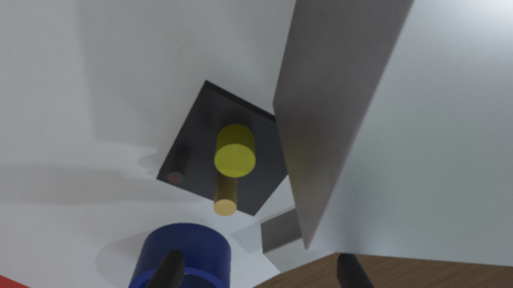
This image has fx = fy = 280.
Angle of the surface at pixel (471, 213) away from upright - 90°
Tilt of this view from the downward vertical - 32°
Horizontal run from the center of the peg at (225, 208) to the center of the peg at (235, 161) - 4 centimetres
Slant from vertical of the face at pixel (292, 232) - 0°
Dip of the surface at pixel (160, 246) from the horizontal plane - 90°
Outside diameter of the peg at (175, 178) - 1 centimetre
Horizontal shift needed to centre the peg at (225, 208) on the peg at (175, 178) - 4 centimetres
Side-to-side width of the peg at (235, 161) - 3 centimetres
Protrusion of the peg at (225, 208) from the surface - 3 centimetres
